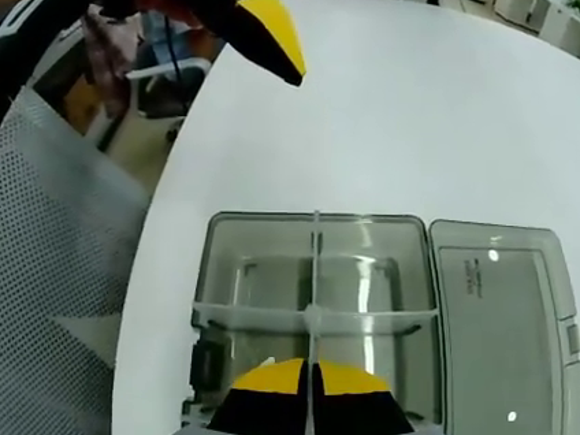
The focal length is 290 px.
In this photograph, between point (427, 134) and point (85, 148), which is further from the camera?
point (427, 134)

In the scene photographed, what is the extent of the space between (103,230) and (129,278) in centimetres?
4.4

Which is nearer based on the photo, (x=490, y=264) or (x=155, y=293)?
(x=490, y=264)

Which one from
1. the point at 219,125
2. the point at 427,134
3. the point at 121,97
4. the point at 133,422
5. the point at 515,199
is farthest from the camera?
the point at 121,97

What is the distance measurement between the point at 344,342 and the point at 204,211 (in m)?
0.137

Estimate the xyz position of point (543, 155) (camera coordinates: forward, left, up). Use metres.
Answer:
(0.223, -0.277, 0.075)

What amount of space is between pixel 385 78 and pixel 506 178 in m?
0.174

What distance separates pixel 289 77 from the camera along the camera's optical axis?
0.114 meters

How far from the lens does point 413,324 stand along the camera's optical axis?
0.435 feet

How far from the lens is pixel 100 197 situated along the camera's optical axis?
19.1cm

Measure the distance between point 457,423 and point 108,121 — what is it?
196.7cm

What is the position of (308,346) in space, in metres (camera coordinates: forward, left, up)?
(0.156, -0.010, -0.075)

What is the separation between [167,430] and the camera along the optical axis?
13.2 cm

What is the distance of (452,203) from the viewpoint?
200 mm

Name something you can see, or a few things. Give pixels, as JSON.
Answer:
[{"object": "clear divider", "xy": [315, 267]}, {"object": "grey mesh chair", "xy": [10, 294]}]

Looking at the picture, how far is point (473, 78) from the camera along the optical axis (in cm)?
29.9

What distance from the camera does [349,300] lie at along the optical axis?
16.8cm

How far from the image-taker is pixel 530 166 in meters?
0.216
